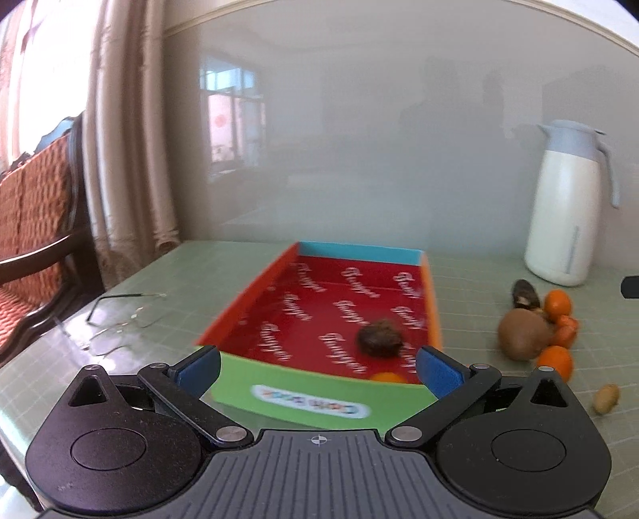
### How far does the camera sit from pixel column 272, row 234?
645 mm.

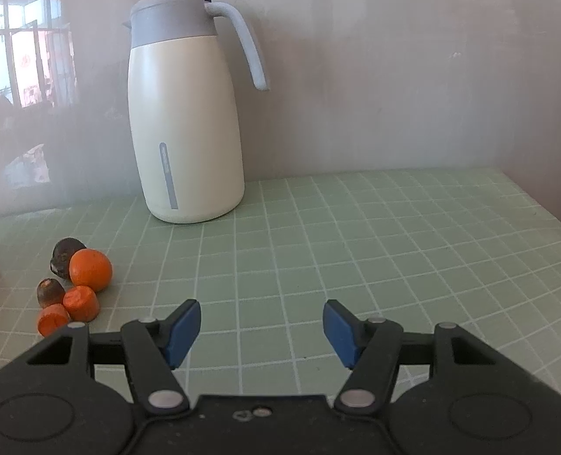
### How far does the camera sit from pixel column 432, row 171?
500 mm.

